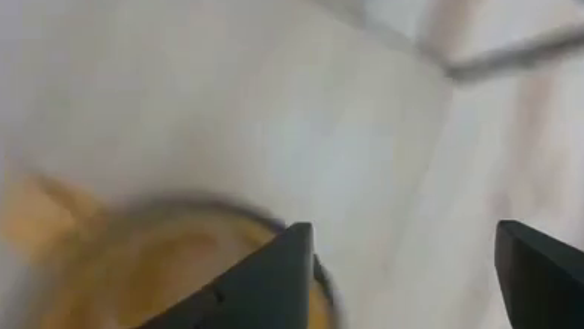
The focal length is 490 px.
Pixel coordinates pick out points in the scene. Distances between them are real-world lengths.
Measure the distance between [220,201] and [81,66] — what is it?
0.373 ft

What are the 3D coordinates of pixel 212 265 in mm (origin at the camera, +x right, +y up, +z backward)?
(-42, -55, -275)

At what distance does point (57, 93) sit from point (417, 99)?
0.694 ft

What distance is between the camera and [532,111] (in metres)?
0.370

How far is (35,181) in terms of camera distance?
28.9 cm

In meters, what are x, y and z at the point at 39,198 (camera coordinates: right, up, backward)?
(-0.137, -0.018, -0.287)

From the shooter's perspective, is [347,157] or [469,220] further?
[469,220]

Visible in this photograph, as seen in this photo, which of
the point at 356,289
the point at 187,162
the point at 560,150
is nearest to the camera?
the point at 187,162

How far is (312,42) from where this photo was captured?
0.283 m

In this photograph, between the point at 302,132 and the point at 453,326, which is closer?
the point at 302,132

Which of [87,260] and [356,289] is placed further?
[356,289]

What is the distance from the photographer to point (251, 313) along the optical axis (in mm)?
68

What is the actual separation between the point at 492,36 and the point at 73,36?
0.949 feet

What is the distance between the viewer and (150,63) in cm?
26.2

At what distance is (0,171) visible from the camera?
0.939ft

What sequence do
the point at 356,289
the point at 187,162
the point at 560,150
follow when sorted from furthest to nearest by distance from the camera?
the point at 560,150
the point at 356,289
the point at 187,162

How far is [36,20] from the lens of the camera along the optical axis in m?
0.289

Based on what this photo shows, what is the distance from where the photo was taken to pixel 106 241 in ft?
0.882

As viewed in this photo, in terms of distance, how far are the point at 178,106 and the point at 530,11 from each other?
29.0 cm

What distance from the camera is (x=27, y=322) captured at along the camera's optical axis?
0.906ft

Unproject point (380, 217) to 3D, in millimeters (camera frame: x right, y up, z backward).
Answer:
(55, -33, -295)

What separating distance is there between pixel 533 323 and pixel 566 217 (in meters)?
0.349

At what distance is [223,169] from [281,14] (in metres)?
0.094
